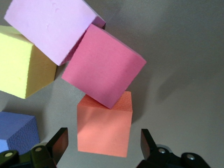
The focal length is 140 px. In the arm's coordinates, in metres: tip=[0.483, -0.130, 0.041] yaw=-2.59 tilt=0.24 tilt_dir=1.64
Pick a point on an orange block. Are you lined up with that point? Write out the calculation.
Orange block: at (103, 126)
Spot straight below the gripper: (104, 136)
Error right in the image ≈ 0.002 m
Error up in the image ≈ 0.021 m
Image right, in the arm's axes = (cos(yaw), sin(yaw)) = (cos(-2.59), sin(-2.59)) = (-0.852, -0.524)
Image up, in the arm's axes = (-sin(yaw), cos(yaw)) = (0.524, -0.852)
Move = error right * image right + error up * image up = 0.002 * (-0.852, -0.524) + 0.021 * (0.524, -0.852) = (0.009, -0.019) m
Target = tip + move = (0.483, -0.130) + (0.009, -0.019) = (0.492, -0.149) m
Distance to move = sqrt(0.009^2 + (-0.019)^2) = 0.021 m
Lined up (within 0.02 m)? 0.021 >= 0.02, so no
